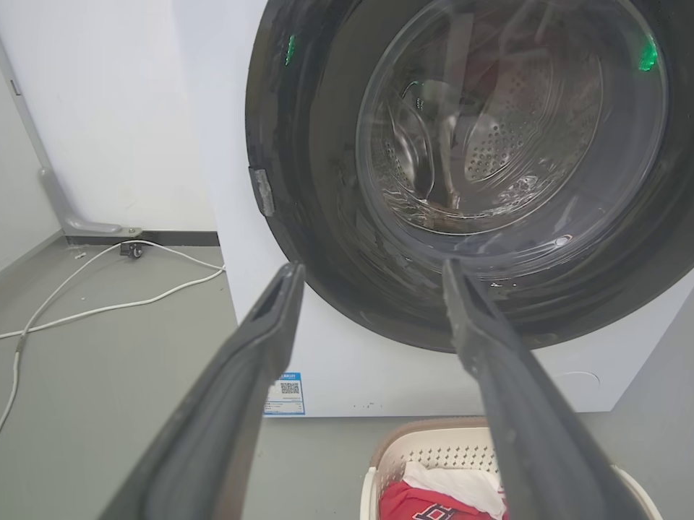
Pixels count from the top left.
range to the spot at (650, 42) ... 268 mm
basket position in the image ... (427, 451)
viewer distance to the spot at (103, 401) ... 704 mm
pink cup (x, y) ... no pink cup in view
